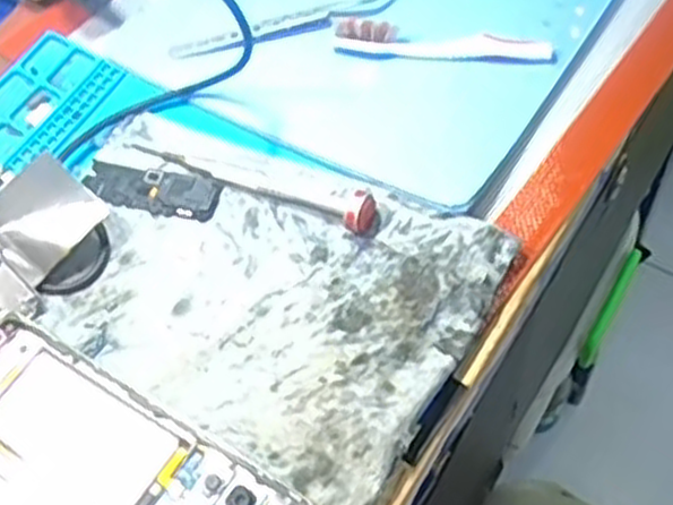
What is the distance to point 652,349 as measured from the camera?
143.9 cm

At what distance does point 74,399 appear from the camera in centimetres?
34.2

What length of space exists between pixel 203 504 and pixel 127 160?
0.574 feet

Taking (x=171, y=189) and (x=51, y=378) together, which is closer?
(x=51, y=378)

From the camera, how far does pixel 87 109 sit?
43.5cm

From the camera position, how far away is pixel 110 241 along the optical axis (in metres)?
0.39

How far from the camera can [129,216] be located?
0.40 meters

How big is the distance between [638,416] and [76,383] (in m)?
1.36

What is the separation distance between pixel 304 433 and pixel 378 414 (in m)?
0.03

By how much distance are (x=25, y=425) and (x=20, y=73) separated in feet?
0.64

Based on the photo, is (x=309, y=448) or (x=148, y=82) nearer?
(x=309, y=448)

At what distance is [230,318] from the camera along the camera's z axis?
0.37m

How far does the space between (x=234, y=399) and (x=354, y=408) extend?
0.156ft

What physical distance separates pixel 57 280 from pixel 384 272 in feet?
0.46

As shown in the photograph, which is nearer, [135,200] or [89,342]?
[89,342]

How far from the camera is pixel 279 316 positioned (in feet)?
1.20

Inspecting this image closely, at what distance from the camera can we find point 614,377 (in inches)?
59.25

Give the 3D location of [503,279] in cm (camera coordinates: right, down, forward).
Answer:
(7.0, 1.1, 37.5)

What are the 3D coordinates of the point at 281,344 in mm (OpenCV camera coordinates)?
(-22, 37, 359)

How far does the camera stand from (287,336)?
360 mm

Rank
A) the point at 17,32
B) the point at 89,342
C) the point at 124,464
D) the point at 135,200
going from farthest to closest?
the point at 17,32, the point at 135,200, the point at 89,342, the point at 124,464

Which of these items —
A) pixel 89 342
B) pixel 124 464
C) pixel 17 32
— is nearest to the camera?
pixel 124 464

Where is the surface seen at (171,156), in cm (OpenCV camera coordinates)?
(-7.7, -4.5, 41.5)
